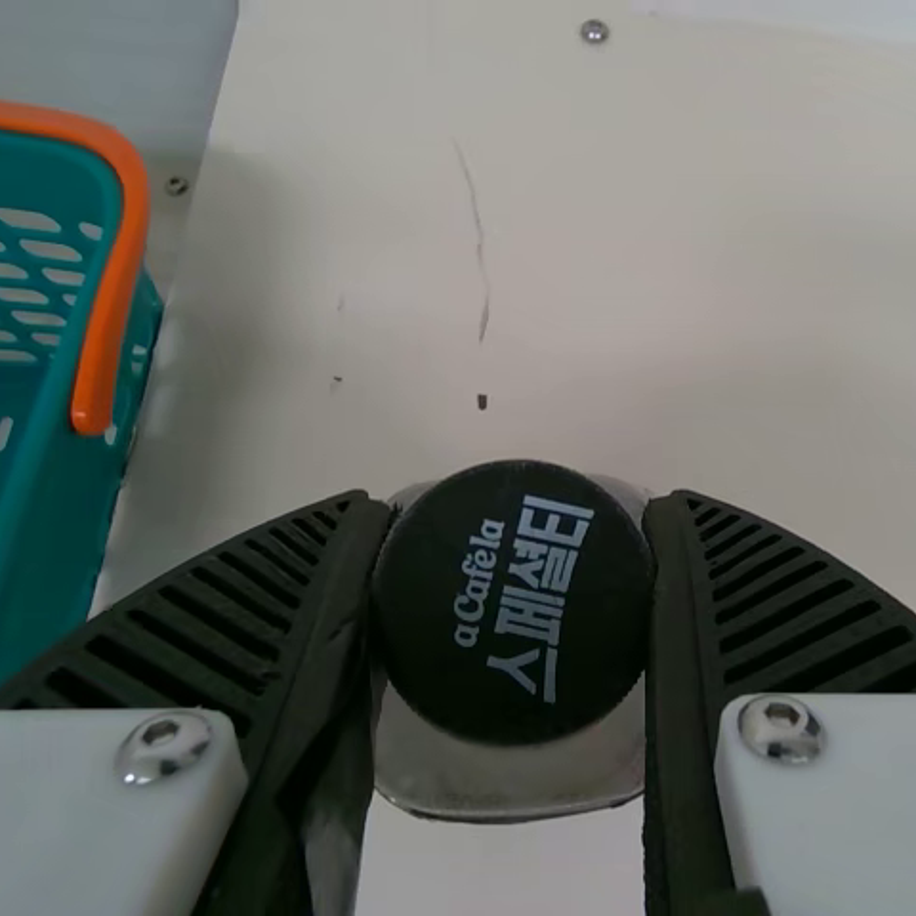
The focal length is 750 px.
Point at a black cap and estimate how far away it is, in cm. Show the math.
Pixel: (514, 577)
Edges: (513, 460), (513, 743)
Apparent size = 743 - 460 = 283 px
Real size ≈ 3.7 cm
Distance from the camera = focal length * real size / apparent size = 750 * 3.7 / 283 = 9.8 cm
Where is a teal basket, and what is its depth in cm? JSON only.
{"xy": [42, 199], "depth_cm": 29.0}
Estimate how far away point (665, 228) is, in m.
0.336
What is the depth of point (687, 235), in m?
0.336
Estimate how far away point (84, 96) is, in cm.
43.2
